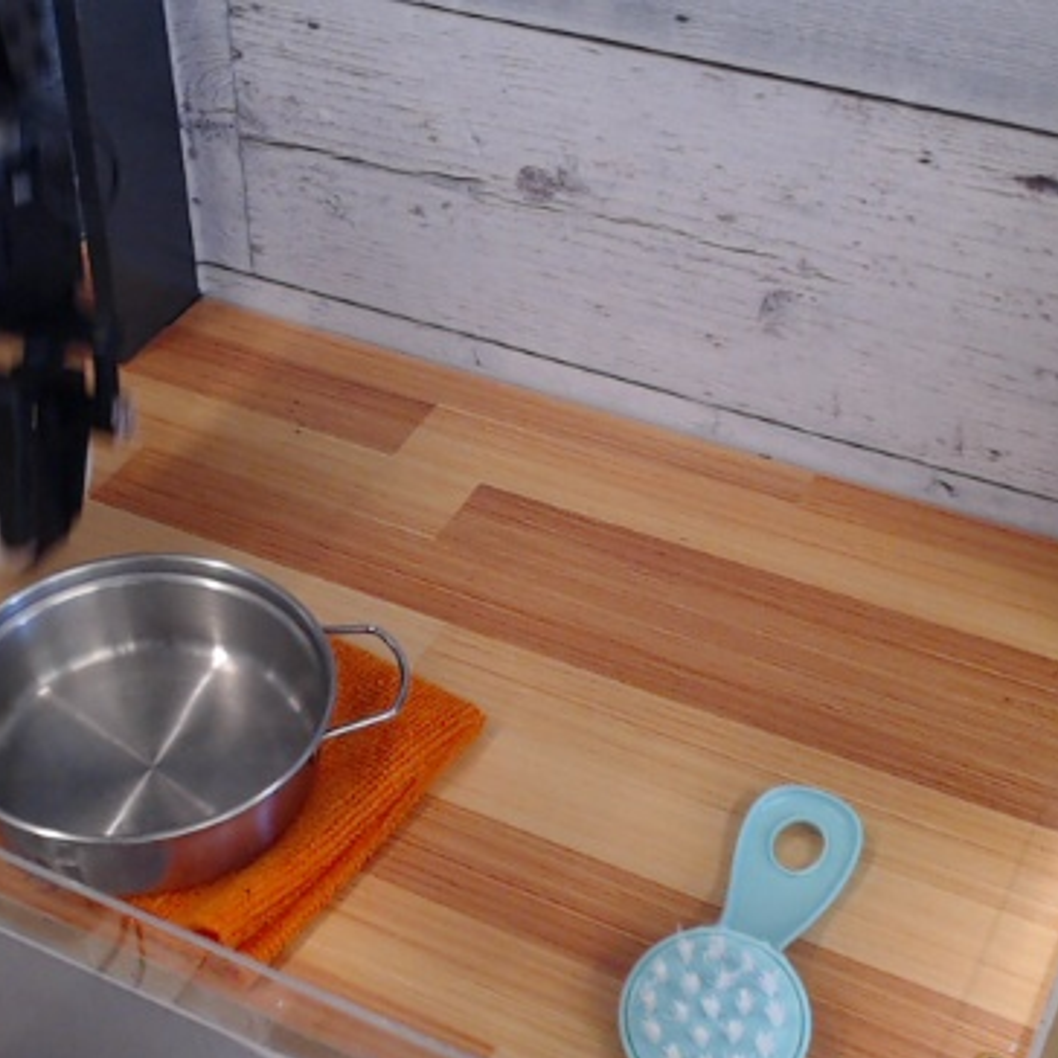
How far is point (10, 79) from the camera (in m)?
0.43
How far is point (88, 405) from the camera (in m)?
0.45
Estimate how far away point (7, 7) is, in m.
0.42
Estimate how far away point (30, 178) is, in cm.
45.4
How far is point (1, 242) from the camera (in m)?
0.45
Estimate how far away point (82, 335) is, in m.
0.45
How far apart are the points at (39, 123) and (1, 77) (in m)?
0.02
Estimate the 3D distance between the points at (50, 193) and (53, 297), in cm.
2.7
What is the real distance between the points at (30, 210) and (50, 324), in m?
0.03
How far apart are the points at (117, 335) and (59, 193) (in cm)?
5.0
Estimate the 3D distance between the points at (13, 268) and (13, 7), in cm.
6.5
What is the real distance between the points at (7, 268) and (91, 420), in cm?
4.5
